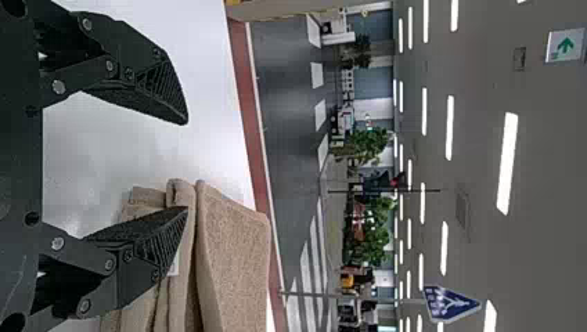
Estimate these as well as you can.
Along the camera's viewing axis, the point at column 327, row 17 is 25.1 feet out.
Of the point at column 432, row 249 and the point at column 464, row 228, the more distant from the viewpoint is the point at column 432, row 249.
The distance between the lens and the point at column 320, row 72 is 24.7 feet.
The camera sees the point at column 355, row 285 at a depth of 30.9 feet.
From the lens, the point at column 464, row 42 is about 16.1 feet away.
